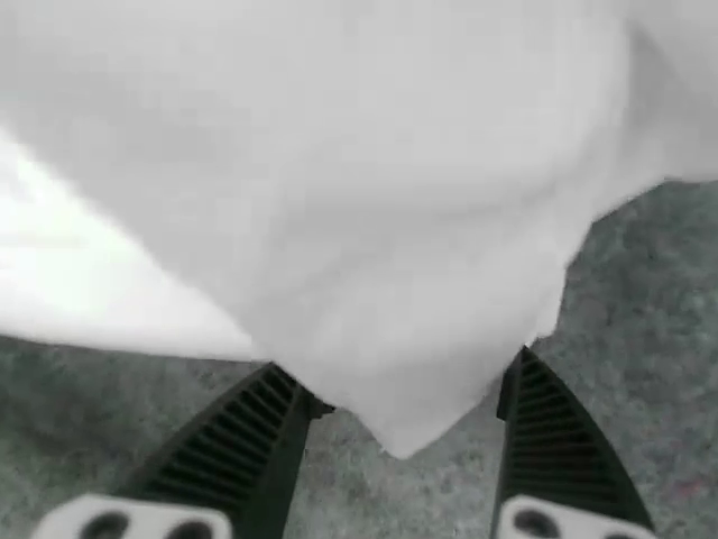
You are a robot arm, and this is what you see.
**Question:** The surface at 635,458 is how far from the camera, in m? A rough figure will do.
**Answer:** around 0.15 meters

**Question:** Out of the surface at 341,495 and the surface at 376,211, which is closer in?
**Answer:** the surface at 376,211

**Question:** Report the point-to-point distance between the surface at 571,398 and the surface at 376,211. [m] A rough figure will do.
**Answer:** around 0.06 meters

**Question:** How far do you reckon the surface at 341,495 is from the surface at 450,490, in m? A rough figure will do.
**Answer:** around 0.03 meters

**Question:** How far is the surface at 404,27 from me, looking through this camera, in m? A rough figure will do.
**Answer:** around 0.12 meters

**Question:** depth check: the surface at 450,490 vs the surface at 571,398, which is farther
**Answer:** the surface at 450,490

